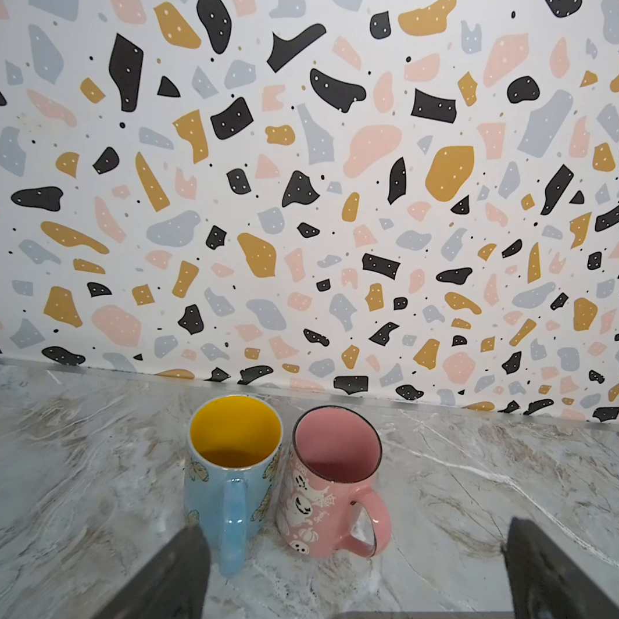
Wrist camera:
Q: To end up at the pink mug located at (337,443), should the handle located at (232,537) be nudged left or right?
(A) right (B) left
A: A
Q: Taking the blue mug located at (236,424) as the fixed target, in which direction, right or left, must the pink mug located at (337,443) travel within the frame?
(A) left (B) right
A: A
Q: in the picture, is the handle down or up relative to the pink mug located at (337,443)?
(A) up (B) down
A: B
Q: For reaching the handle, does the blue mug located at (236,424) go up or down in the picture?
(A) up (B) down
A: B
